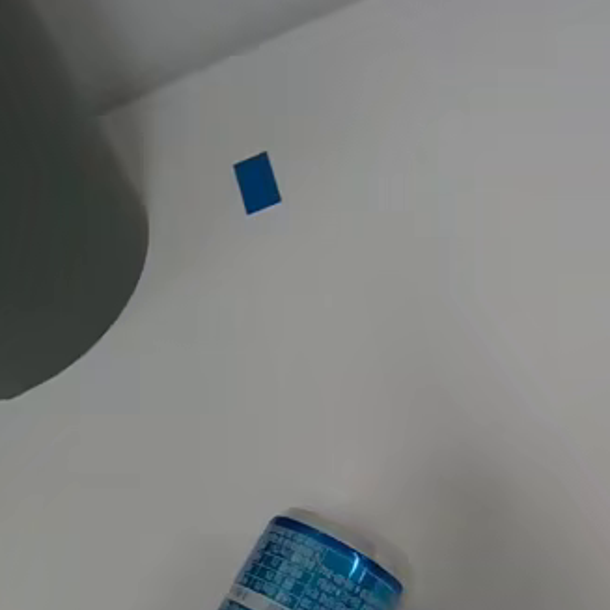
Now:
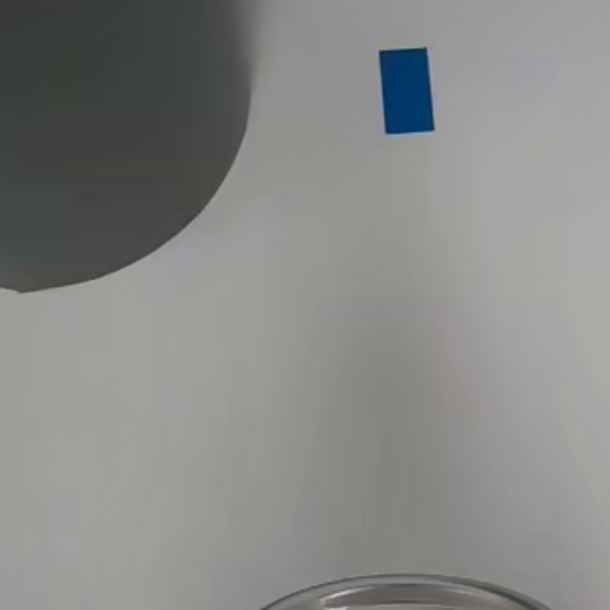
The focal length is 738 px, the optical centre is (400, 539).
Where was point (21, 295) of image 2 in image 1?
[8, 401]
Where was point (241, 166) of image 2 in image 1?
[149, 270]
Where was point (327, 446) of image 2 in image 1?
[241, 436]
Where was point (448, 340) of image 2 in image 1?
[318, 335]
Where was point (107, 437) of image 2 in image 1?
[80, 478]
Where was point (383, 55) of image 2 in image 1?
[236, 166]
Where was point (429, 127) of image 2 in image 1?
[277, 200]
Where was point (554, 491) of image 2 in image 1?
[421, 415]
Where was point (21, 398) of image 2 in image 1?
[16, 470]
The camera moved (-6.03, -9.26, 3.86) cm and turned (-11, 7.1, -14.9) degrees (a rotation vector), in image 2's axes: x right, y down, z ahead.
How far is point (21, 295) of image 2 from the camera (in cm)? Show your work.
In image 1: (8, 401)
Lens distortion: too large to triangulate
Depth by eye ≈ 26.8 cm
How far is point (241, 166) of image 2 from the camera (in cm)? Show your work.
In image 1: (149, 270)
Lens distortion: small
Without the rotation = (149, 270) rotated by (11, -7.1, 14.9) degrees = (121, -3)
Shift in y = -3 - 166 = -169 px
Pixels from centre = -3 - 539 = -542 px
Depth = (focal length × move down - pixels from centre × move ahead) / shift = (738 × (-9.26) - (-542) × 3.86) / (-169) = (-6833.88 - (-2092.12)) / (-169) = -4741.76 / (-169) = 28.1 cm
